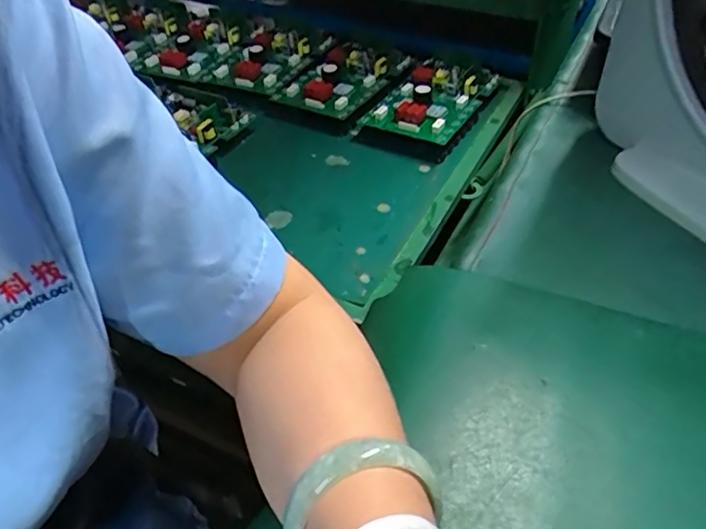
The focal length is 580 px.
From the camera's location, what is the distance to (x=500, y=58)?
86.8 centimetres

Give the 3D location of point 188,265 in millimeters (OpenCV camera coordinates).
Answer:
(-82, 1, 288)

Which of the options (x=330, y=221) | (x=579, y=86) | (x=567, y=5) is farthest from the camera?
(x=567, y=5)

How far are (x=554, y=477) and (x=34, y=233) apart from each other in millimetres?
276

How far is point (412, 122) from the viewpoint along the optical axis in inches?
27.77

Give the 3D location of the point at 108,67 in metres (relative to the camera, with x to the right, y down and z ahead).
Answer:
(-0.109, -0.088, 0.256)

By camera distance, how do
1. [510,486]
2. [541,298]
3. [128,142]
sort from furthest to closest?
[541,298] > [510,486] > [128,142]

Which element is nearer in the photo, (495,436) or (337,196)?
(495,436)

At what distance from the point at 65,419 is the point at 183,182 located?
0.12 m

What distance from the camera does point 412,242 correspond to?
59.9 cm

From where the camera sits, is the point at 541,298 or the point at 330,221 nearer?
the point at 541,298

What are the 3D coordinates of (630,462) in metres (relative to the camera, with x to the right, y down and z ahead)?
(0.150, 0.107, 0.312)

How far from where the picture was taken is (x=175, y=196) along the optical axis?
0.28 metres

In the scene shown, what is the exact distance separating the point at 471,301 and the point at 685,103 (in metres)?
0.22

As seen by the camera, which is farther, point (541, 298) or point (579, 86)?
point (579, 86)

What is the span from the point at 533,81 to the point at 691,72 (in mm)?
387

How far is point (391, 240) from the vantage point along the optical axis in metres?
0.60

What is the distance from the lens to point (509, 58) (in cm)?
84.5

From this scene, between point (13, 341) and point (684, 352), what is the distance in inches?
14.44

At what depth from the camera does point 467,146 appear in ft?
2.44

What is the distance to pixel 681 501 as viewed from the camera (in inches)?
11.74

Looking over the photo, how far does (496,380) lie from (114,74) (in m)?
0.27

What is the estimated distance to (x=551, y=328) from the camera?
1.237 ft
